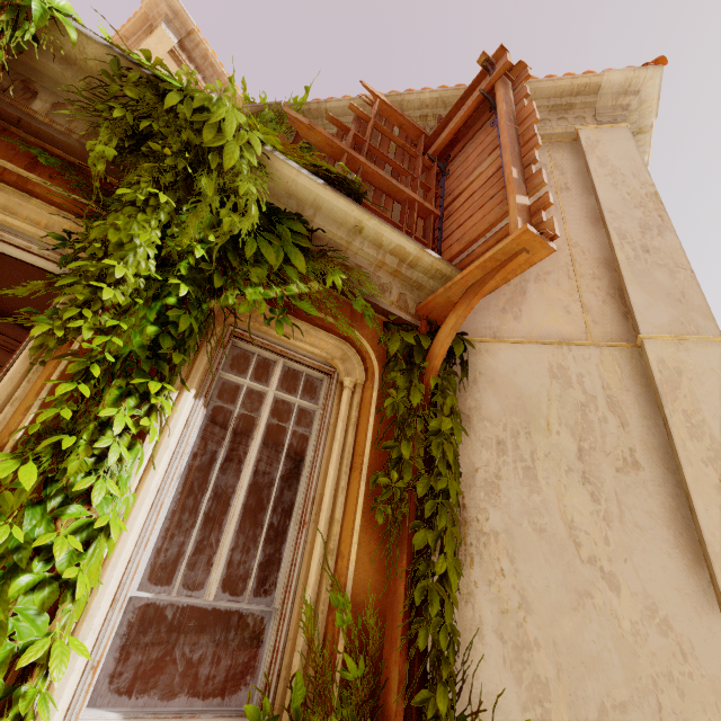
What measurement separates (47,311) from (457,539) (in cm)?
334

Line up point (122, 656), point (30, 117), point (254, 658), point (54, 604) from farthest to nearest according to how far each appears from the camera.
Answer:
1. point (254, 658)
2. point (122, 656)
3. point (30, 117)
4. point (54, 604)

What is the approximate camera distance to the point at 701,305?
3.59 meters

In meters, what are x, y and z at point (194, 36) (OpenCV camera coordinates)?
(-4.06, -7.92, 8.81)

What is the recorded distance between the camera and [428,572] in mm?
2678

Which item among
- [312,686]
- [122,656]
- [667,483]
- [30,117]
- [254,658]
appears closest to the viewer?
[312,686]

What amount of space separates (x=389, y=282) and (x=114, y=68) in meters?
2.70

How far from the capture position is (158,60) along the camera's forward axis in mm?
2600

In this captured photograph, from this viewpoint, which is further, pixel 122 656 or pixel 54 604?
pixel 122 656

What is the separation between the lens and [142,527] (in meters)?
2.34

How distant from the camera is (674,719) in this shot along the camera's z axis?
7.44ft

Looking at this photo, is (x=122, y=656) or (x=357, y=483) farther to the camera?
(x=122, y=656)

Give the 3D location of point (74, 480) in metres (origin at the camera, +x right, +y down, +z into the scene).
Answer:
(-1.54, 0.65, 1.94)

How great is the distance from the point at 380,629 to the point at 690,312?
407 centimetres

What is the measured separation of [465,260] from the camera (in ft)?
12.9

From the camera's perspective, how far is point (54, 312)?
230cm

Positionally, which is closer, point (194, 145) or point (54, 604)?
point (54, 604)

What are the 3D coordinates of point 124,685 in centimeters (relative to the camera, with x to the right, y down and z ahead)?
(-276, 380, 421)

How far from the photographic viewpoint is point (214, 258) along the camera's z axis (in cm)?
277

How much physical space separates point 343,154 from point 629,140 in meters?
4.20

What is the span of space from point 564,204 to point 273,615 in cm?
570

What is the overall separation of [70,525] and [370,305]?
270 cm

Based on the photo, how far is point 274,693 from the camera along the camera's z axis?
237 cm
